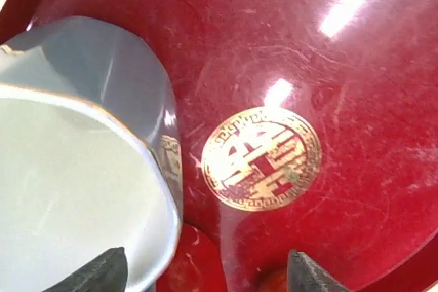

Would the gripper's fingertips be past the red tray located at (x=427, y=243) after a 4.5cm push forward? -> no
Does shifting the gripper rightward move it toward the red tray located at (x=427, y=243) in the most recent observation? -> yes
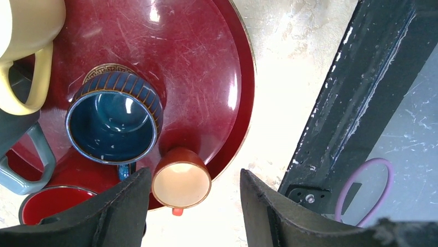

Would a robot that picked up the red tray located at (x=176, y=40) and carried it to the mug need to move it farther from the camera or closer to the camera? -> closer
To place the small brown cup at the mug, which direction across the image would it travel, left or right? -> left
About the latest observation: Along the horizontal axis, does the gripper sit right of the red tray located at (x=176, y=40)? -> yes
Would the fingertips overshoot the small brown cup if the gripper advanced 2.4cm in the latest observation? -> no
